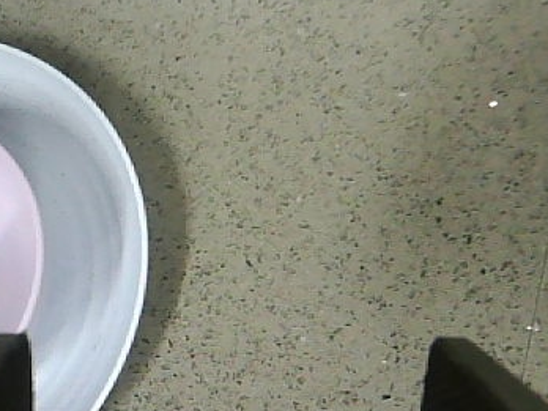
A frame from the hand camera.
How far does the camera sit from the spot at (468, 389) in cm? Just the number.

10.0

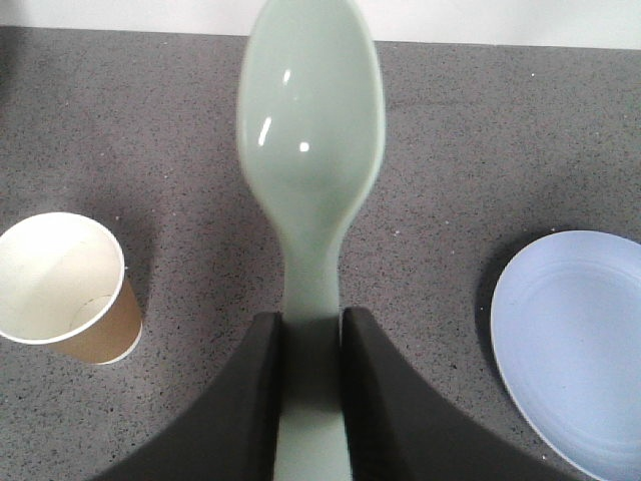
How far does the camera sit from the spot at (235, 277) in cm? Just the number.

46.3

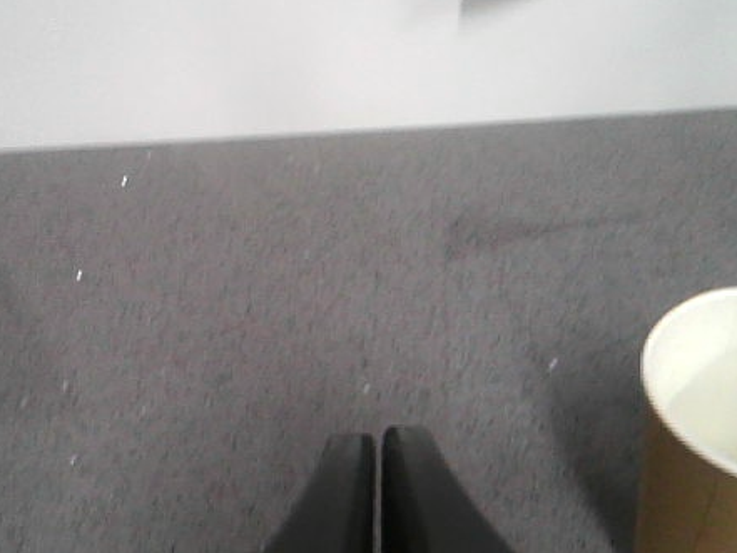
How far does the camera sit from the spot at (343, 174) in cm? Just the number.

62.2

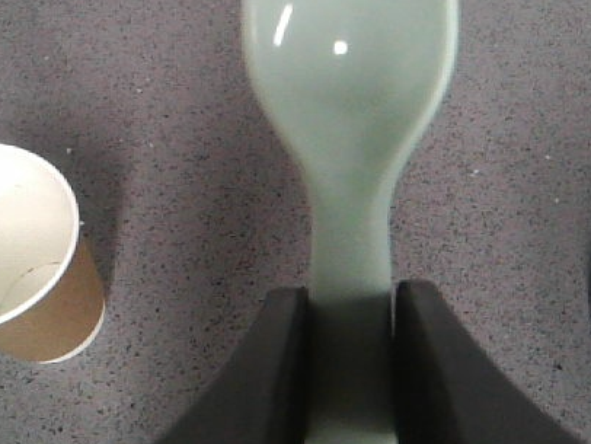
How far does the camera sit from the spot at (476, 421) in cm? Just the number.

7.9

